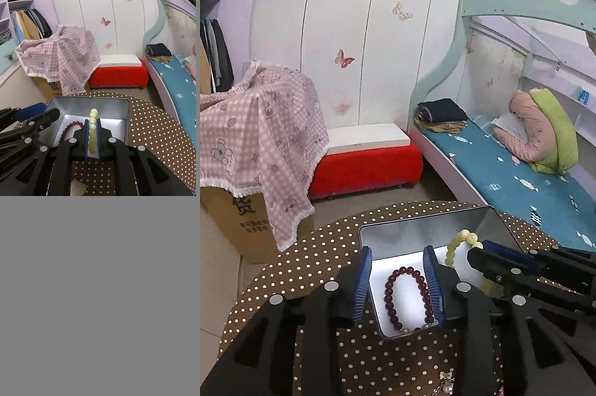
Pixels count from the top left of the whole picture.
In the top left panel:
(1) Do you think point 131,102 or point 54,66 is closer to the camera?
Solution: Point 131,102.
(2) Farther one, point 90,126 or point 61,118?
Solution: Point 61,118.
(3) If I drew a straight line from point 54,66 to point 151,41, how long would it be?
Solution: About 127.1 cm.
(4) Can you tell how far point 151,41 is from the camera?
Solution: About 97.1 cm.
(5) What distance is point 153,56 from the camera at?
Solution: About 91.1 cm.
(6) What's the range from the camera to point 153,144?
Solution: About 14.2 cm.
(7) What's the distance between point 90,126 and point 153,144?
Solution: About 13.3 cm.
